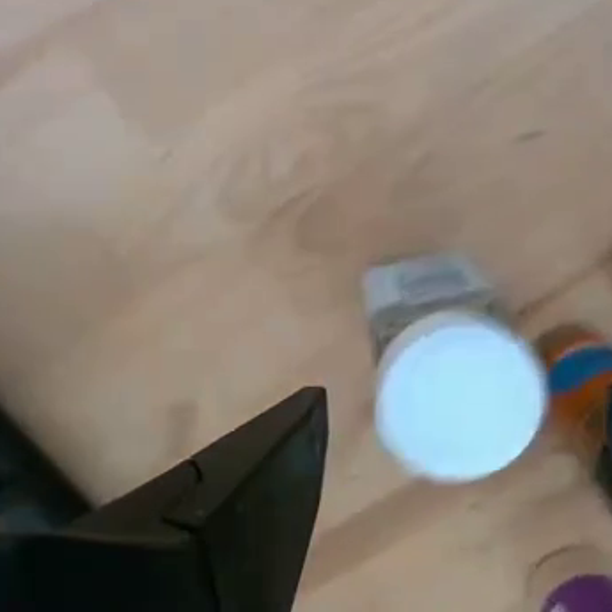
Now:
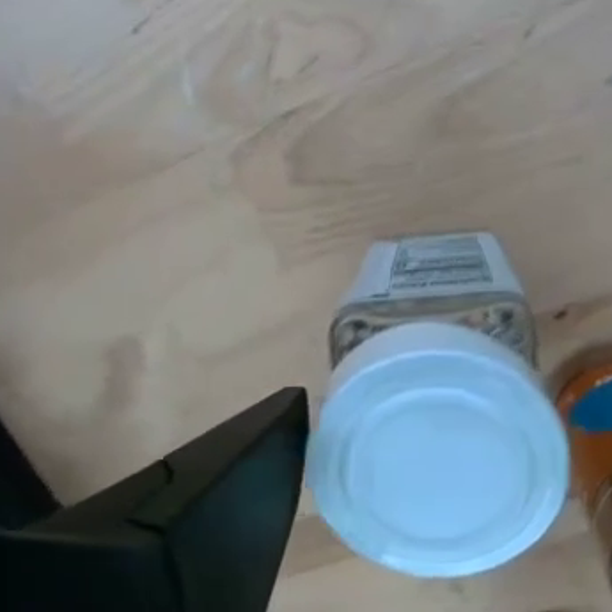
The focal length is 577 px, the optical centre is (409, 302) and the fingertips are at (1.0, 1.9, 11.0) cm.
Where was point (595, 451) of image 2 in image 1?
[568, 403]
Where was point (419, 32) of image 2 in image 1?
[376, 127]
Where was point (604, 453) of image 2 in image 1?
[574, 402]
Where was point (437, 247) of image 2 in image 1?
[423, 264]
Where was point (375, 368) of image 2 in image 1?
[412, 348]
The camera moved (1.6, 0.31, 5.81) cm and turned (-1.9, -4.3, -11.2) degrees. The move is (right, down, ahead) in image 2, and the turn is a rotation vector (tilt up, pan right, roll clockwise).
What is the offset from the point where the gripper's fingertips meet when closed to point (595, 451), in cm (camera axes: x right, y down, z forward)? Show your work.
Match in image 1: (568, 403)
Lens distortion: small
Corrected for the turn = (568, 403) rotated by (1.9, 4.3, 11.2) degrees = (593, 419)
Parallax in y = 419 - 451 = -32 px
Pixels from centre = 419 - 302 = 117 px
Depth = (focal length * move down - pixels from centre * move ahead) / parallax = (577 * 0.31 - 117 * 5.81) / (-32) = (178.87 - 679.77) / (-32) = -500.9 / (-32) = 15.7 cm
Right of the camera = (x - centre x) * depth / focal length = (595 - 409) * 15.7 / 577 = 5.1 cm
Down from the camera = (y - centre y) * depth / focal length = (451 - 302) * 15.7 / 577 = 4.1 cm
Offset = (right, down, depth) - fingertips = (5.1, 4.1, 15.7) - (1.0, 1.9, 11.0) = (4.1, 2.2, 4.7) cm
Is that point where the fingertips would close? no
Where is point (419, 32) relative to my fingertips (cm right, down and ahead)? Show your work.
Match in image 1: (376, 127)
Lens distortion: small
Corrected for the turn = (376, 127) rotated by (1.9, 4.3, 11.2) degrees = (456, 107)
Parallax in y = 107 - 32 = 75 px
Pixels from centre = 107 - 302 = -195 px
Depth = (focal length * move down - pixels from centre * move ahead) / parallax = (577 * 0.31 - (-195) * 5.81) / 75 = (178.87 - (-1132.95)) / 75 = 1311.82 / 75 = 17.5 cm
Right of the camera = (x - centre x) * depth / focal length = (419 - 409) * 17.5 / 577 = 0.3 cm
Down from the camera = (y - centre y) * depth / focal length = (32 - 302) * 17.5 / 577 = -8.2 cm
Offset = (right, down, depth) - fingertips = (0.3, -8.2, 17.5) - (1.0, 1.9, 11.0) = (-0.7, -10.1, 6.5) cm
Is that point where the fingertips would close? no
